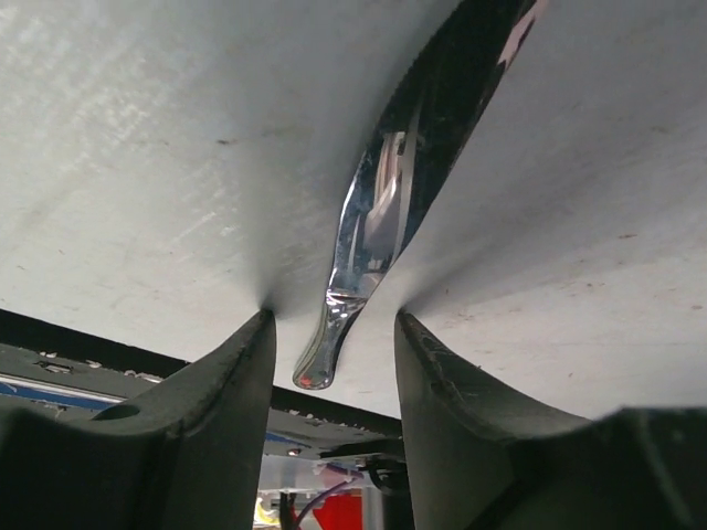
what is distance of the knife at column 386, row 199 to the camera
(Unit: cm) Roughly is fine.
roughly 9 cm
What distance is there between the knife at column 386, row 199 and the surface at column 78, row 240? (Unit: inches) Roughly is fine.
roughly 3 in
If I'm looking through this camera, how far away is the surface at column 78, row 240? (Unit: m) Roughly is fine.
roughly 0.11 m
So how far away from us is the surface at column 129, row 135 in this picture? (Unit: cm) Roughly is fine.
roughly 8 cm
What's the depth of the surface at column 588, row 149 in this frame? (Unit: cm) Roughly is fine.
roughly 8 cm
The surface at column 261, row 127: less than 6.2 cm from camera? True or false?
false
